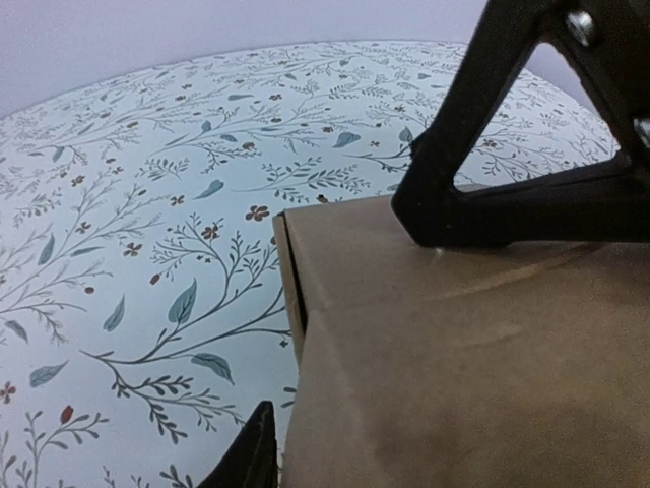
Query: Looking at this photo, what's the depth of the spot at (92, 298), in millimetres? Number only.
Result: 189
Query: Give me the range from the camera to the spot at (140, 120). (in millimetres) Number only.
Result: 353
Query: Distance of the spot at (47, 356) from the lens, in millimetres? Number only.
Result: 157
